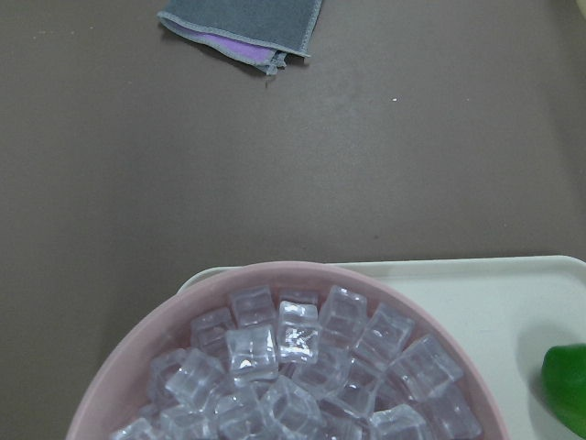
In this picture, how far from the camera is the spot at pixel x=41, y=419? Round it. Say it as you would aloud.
eleven inches

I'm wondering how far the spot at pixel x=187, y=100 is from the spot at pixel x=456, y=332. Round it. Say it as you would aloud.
eleven inches

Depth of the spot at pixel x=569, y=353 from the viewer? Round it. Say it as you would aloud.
ten inches

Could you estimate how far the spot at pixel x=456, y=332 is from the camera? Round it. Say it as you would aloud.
twelve inches

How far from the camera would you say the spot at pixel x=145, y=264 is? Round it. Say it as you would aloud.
twelve inches

